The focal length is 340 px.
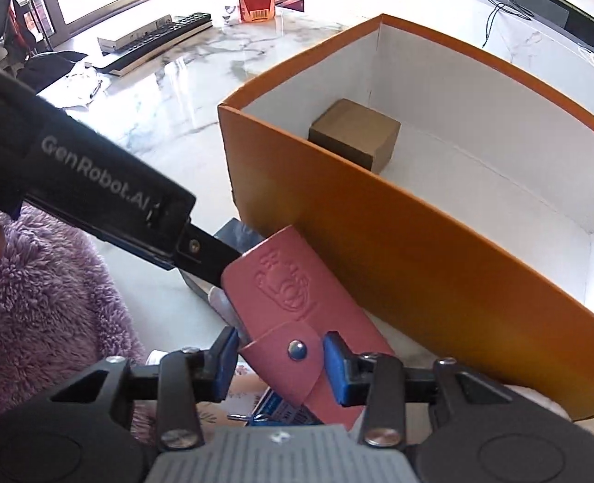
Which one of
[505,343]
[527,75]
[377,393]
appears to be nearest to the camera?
[377,393]

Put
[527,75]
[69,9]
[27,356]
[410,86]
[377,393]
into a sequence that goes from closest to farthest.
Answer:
1. [377,393]
2. [27,356]
3. [527,75]
4. [410,86]
5. [69,9]

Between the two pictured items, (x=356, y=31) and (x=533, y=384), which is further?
(x=356, y=31)

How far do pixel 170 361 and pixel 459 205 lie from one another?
275mm

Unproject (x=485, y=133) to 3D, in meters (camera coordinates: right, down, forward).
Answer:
(0.181, -0.104, 0.286)

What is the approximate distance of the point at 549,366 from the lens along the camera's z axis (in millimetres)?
137

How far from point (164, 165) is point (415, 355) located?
27.4cm

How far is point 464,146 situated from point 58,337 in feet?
1.204

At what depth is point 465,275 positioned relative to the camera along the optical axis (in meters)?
0.139

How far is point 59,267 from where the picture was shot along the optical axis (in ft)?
0.547

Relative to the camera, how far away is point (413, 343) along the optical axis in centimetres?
21.5

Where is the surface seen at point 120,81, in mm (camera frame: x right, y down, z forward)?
(-254, -237, 421)

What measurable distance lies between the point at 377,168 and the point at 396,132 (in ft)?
0.120

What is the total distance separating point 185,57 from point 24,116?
1.554 ft

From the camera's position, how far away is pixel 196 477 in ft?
0.146

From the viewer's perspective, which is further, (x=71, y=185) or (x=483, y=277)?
(x=483, y=277)

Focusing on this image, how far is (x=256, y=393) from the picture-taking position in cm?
18.5

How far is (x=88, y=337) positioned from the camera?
163 millimetres

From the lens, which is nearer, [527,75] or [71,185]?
[71,185]

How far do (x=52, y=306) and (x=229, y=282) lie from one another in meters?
0.105

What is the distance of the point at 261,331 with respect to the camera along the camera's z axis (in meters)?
0.133

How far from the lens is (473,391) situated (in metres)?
0.073

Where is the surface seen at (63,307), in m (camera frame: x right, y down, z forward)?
(-0.126, 0.035, 0.155)
